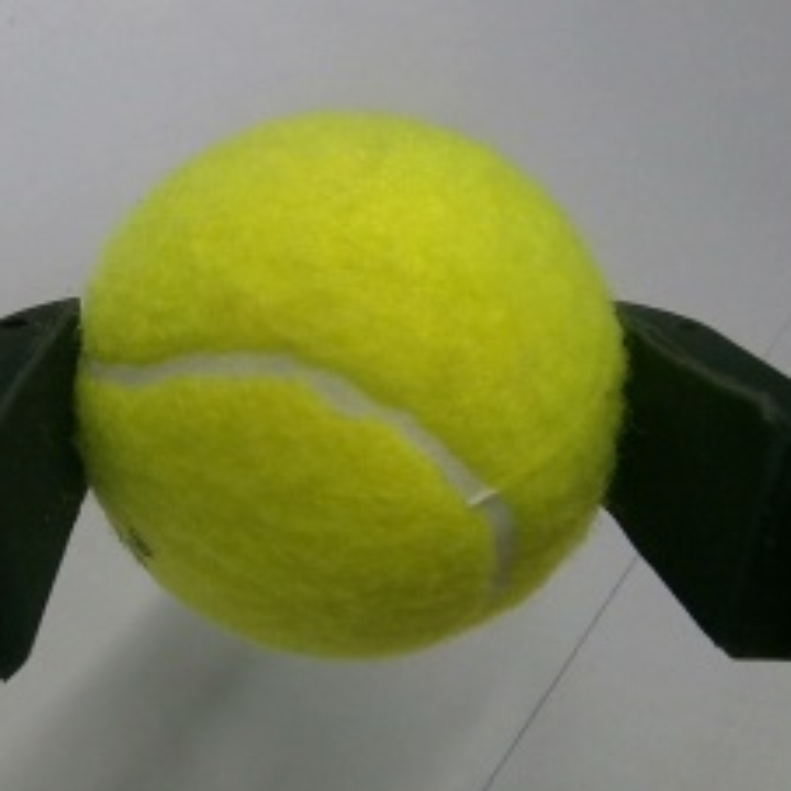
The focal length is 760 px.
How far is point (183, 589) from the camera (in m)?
0.10
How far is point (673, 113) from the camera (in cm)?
28.9
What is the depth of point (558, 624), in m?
0.17
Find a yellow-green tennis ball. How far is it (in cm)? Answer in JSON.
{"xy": [355, 358], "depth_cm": 7.8}
